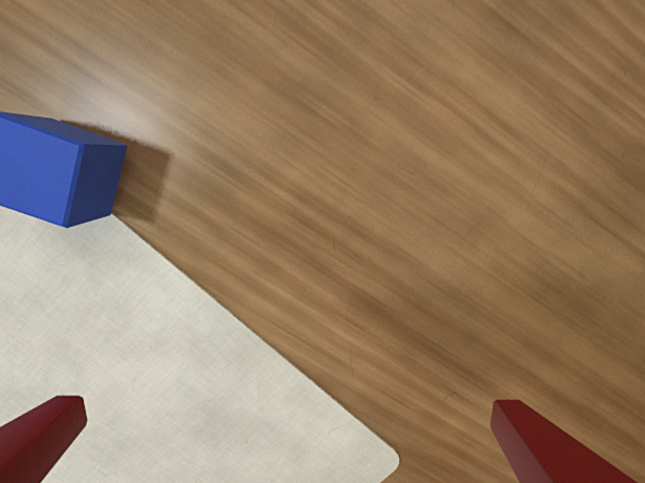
### Which object has the greater depth, the cube at x=50, y=169 or the spot at x=346, y=208?
the spot at x=346, y=208

### what is distance of the spot at x=48, y=231 to the camera
Give it in cm.
about 21.6 cm

### Give me the depth of the spot at x=19, y=385. Give it in cm.
about 23.8 cm

### Say the depth of the spot at x=181, y=237. Give it in cm.
about 21.9 cm

### For this image, determine the depth of the spot at x=284, y=150. Give it in cm.
about 20.8 cm

### I need to know which of the spot at x=635, y=358 and the spot at x=412, y=89 is farther from the camera.
the spot at x=635, y=358

